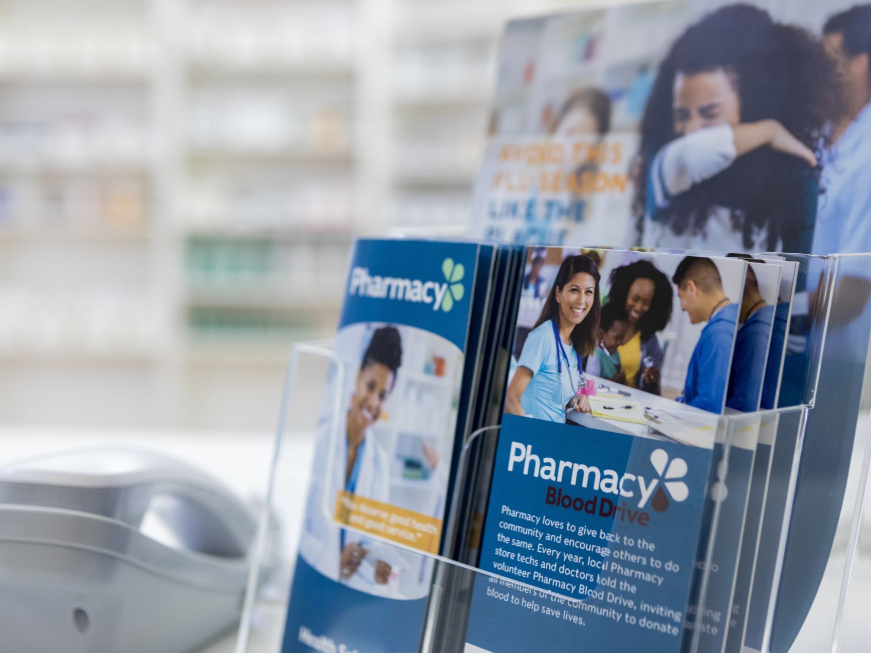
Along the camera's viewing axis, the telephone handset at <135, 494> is 72.5 cm out.
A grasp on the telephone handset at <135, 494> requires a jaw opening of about 4.9 cm.
